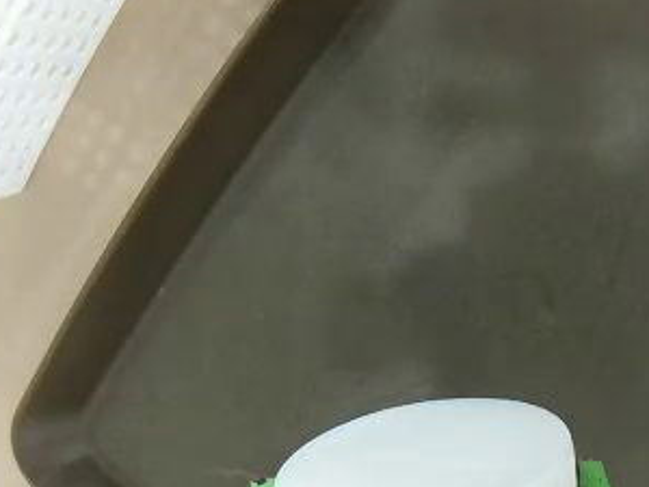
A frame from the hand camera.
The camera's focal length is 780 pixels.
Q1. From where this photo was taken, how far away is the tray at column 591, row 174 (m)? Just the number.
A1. 0.260

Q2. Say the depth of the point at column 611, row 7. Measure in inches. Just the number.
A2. 9.9

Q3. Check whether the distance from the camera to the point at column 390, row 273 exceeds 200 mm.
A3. Yes

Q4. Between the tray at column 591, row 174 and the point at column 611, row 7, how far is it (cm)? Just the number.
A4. 6.0

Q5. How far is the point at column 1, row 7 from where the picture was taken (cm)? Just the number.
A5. 28.8

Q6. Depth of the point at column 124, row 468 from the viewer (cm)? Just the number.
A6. 33.3

